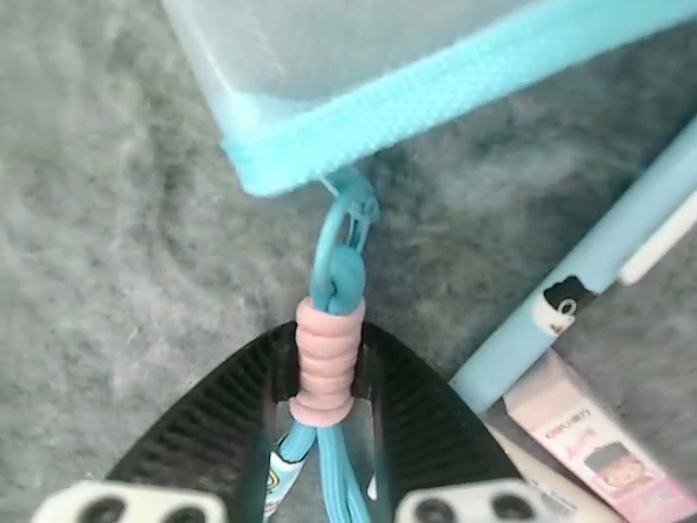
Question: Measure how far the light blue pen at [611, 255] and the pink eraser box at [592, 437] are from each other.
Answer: 4.4 centimetres

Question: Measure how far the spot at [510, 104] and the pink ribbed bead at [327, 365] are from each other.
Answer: 6.7 centimetres

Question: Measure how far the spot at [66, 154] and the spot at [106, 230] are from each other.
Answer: 1.7 centimetres

